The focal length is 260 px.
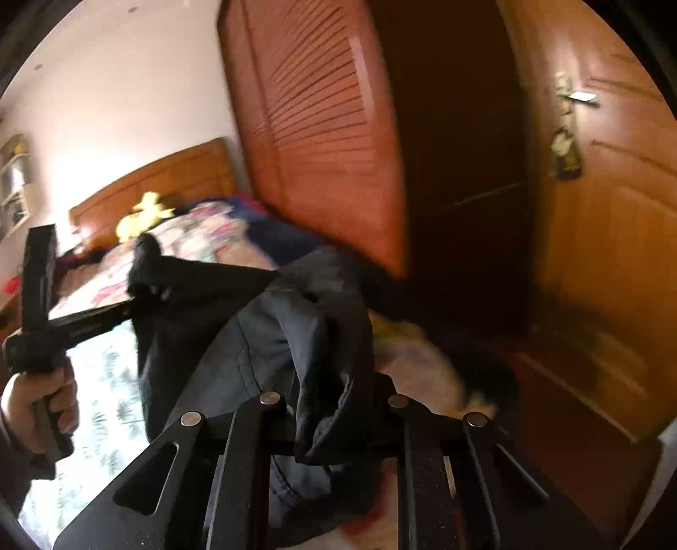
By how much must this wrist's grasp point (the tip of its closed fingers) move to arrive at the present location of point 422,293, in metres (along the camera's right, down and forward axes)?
(0.187, -0.009, 0.382)

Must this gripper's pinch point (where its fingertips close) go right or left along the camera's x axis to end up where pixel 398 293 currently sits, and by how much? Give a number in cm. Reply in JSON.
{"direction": "right", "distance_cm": 11.6}

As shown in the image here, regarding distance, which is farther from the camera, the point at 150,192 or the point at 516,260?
the point at 150,192

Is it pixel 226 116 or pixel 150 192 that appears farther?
pixel 226 116

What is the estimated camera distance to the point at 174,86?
1303 millimetres

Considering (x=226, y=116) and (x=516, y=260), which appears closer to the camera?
(x=516, y=260)

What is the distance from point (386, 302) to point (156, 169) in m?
1.925

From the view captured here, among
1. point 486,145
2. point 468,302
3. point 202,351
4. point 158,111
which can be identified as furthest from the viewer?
point 158,111

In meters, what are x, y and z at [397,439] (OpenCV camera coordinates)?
(0.021, 0.049, 0.068)

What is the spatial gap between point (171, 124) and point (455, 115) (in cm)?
198.9

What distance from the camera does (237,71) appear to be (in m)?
0.999

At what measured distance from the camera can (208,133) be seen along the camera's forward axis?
63.27 inches

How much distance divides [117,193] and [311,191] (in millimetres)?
1689

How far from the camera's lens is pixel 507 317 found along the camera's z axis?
839mm

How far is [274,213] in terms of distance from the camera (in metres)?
1.296

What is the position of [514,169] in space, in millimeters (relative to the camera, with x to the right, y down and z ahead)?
(495, -301, 525)

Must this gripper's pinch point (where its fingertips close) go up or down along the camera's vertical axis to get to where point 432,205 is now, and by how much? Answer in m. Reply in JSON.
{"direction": "up", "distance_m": 0.170}

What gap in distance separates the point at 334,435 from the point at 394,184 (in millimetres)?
395

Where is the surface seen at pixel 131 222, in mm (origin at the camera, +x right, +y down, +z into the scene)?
(-1345, -391, 1351)

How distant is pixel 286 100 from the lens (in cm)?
61.4

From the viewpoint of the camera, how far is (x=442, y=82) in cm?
33.5

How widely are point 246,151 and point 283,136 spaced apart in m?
0.829

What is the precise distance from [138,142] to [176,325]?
2.068m

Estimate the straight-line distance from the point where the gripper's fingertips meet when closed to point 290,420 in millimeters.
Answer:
56

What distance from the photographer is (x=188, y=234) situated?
3.972ft

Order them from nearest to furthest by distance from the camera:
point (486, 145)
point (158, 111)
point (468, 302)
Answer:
point (486, 145) < point (468, 302) < point (158, 111)

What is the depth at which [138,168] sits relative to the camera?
1436 mm
